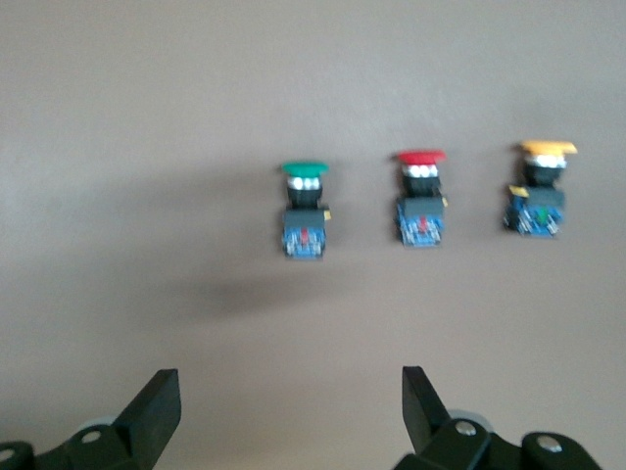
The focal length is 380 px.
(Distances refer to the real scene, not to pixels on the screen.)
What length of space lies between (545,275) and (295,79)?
28.8 cm

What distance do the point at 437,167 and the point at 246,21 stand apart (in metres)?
0.197

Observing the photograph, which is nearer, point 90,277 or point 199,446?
point 90,277

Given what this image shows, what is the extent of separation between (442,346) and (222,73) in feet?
1.035

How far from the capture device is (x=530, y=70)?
0.312 m

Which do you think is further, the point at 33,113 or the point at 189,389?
the point at 189,389

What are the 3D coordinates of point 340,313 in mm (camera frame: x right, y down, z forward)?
(26, 74, 355)

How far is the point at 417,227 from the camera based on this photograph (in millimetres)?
309

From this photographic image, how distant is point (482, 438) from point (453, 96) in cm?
28.4

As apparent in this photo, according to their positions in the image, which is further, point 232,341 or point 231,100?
point 232,341

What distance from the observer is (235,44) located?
30.2 cm

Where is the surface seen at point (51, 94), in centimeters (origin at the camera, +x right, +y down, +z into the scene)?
(-21.2, -11.4, 30.7)

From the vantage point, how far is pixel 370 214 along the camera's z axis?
13.21 inches

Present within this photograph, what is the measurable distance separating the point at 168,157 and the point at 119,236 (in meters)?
0.084

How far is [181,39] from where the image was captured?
301 millimetres

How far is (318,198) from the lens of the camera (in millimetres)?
310

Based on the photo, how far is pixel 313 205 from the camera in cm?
31.1

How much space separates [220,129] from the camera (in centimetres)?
31.6

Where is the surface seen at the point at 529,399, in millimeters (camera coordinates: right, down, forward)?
(221, 167, 380)

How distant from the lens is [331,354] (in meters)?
0.363

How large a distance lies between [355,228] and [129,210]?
197 mm
